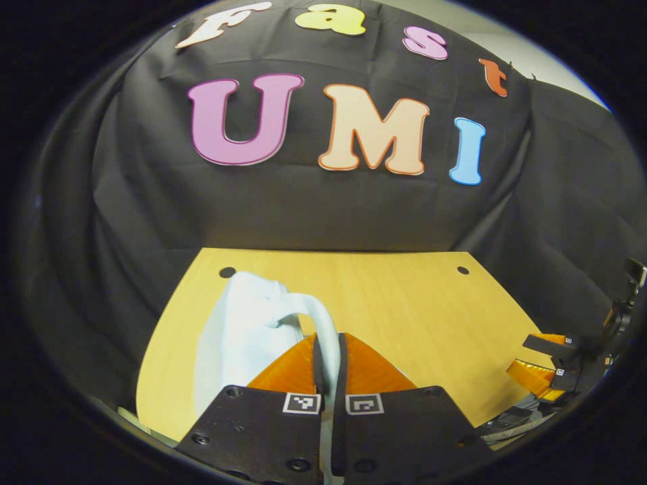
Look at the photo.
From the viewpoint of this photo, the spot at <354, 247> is 75.3 cm away.
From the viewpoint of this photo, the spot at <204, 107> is 41.8 cm away.
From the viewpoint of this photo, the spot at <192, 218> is 61.3 cm away.
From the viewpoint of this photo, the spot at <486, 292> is 58.2 cm away.
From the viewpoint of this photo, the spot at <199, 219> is 62.1 cm away.
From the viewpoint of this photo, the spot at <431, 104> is 50.4 cm away.
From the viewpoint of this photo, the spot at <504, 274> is 79.5 cm away.
